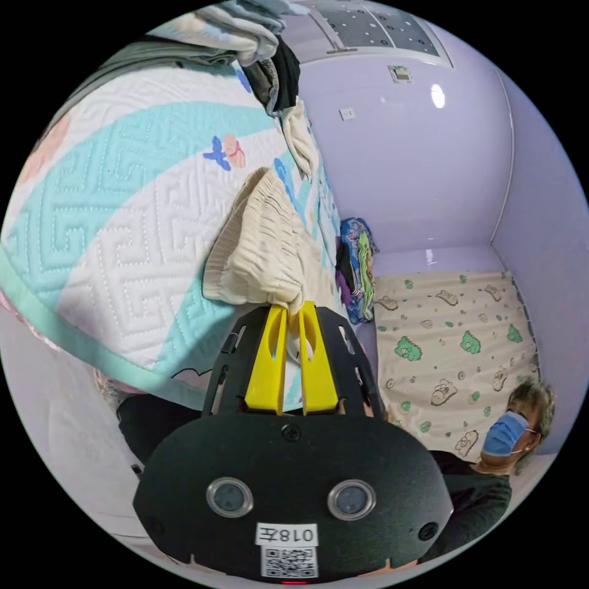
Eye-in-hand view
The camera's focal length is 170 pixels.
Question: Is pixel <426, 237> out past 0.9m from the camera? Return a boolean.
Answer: True

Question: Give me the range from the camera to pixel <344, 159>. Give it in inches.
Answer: Looks like 55.7in.

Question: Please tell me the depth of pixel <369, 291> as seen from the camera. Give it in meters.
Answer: It's roughly 1.566m from the lens.

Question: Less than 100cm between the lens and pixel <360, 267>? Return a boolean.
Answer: False

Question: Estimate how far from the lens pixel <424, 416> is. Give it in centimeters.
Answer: The camera is 119.0cm from pixel <424, 416>.

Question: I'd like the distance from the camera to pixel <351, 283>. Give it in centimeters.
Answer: I'd say 126.6cm.

